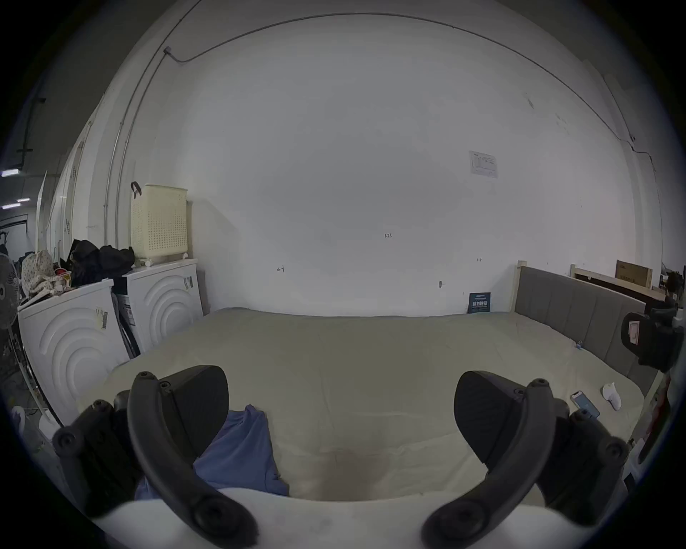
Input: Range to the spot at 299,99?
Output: 98.4 centimetres
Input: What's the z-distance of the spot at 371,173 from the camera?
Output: 106.7 centimetres
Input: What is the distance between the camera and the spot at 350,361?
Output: 69.3 centimetres
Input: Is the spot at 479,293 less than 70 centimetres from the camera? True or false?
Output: false
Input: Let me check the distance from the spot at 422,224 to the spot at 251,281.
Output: 111.7 centimetres
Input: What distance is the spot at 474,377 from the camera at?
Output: 6.9 centimetres
